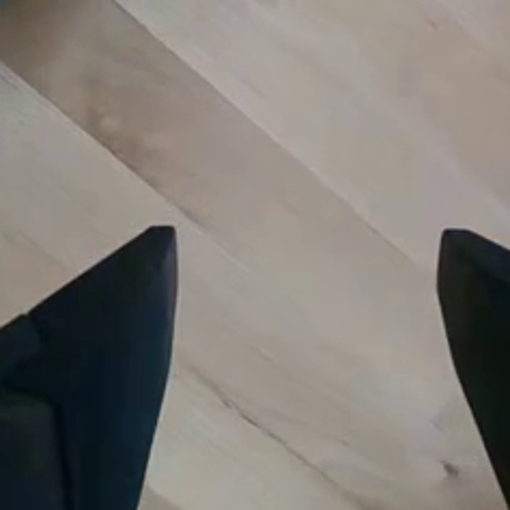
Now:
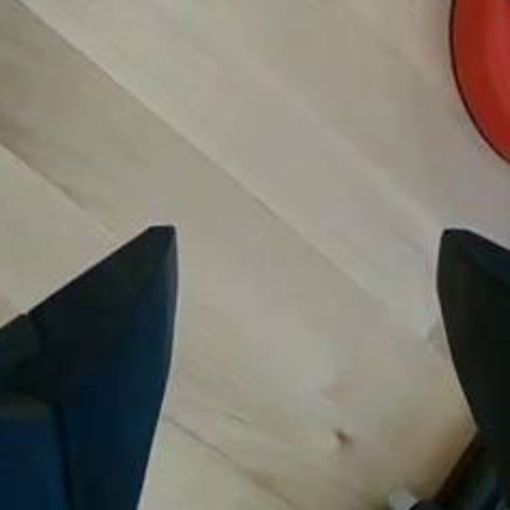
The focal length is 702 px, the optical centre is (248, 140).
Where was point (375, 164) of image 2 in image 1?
[489, 192]
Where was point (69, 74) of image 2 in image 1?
[190, 98]
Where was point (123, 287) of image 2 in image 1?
on the gripper
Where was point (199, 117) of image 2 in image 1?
[313, 141]
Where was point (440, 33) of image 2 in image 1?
out of view
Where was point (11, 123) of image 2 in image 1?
[135, 145]
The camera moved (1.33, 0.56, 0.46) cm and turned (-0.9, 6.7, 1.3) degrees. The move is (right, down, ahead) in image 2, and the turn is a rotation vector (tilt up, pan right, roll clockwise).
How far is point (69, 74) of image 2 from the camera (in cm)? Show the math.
In image 1: (190, 98)
Lens distortion: small
Corrected for the turn = (190, 98) rotated by (0.9, -6.7, -1.3) degrees = (105, 88)
Disparity in x = 105 - 69 = 36 px
Pixels from centre = 105 - 248 = -143 px
Depth = (focal length · move right - pixels from centre · move ahead) / disparity = (702 · 1.33 - (-143) · 0.46) / 36 = (933.66 - (-65.78)) / 36 = 999.44 / 36 = 27.8 cm
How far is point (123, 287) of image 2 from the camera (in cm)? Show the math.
In image 1: it moves with the camera, so can't triangulate
Depth by eye ≈ 8.2 cm
